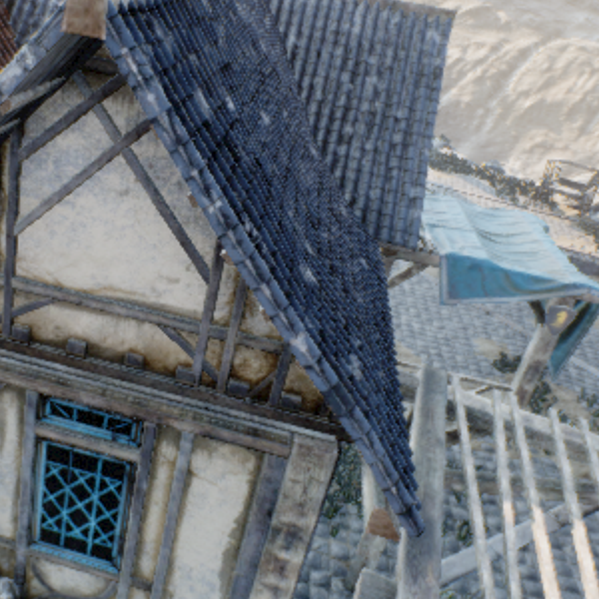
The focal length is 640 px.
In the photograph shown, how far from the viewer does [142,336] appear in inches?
195

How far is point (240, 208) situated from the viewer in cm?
387

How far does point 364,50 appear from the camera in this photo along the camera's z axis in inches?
386

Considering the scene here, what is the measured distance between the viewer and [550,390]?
524 inches

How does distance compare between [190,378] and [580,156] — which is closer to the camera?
[190,378]

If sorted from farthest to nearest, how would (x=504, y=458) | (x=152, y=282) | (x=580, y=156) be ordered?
1. (x=580, y=156)
2. (x=504, y=458)
3. (x=152, y=282)

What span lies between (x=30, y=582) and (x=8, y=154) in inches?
163

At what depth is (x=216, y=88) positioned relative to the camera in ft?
14.9

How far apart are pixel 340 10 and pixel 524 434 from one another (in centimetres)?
678

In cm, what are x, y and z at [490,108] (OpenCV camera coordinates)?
(1848, -1931, 6638)

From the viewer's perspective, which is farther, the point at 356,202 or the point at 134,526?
the point at 356,202

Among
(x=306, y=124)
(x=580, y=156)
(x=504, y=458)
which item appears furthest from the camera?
(x=580, y=156)

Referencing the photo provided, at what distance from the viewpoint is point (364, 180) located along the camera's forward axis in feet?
30.7

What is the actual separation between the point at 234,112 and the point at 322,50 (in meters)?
5.57

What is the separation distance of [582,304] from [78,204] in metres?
9.10

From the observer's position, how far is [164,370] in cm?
508

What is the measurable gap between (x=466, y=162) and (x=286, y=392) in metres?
25.6

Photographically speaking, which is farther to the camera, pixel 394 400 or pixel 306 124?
pixel 306 124

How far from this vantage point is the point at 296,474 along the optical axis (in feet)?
17.0

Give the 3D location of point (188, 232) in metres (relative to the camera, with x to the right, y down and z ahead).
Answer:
(-0.82, -0.49, 4.53)

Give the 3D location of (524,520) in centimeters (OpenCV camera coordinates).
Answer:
(313, 313, 1027)

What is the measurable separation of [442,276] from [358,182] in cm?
216

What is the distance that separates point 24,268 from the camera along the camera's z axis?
15.5 feet
